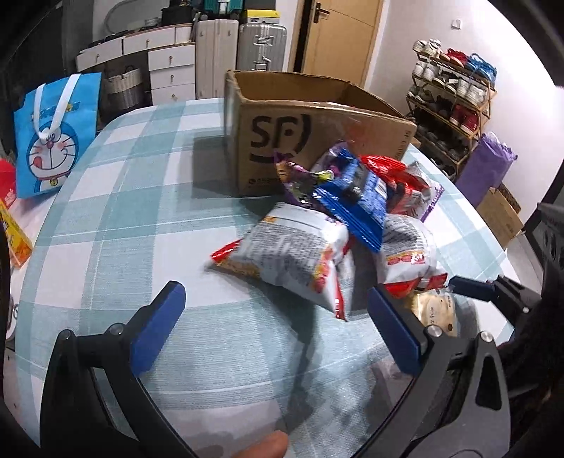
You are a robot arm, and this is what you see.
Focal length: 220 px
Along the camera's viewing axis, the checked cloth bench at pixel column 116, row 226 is 225 millimeters out.
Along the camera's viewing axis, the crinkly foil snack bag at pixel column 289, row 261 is 165 millimeters out.
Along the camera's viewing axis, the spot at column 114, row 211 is 240 millimeters out.
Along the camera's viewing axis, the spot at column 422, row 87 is 1512 millimeters out.
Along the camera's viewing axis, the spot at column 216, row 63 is 1255 millimeters out.
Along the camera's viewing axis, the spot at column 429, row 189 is 254 millimeters out.
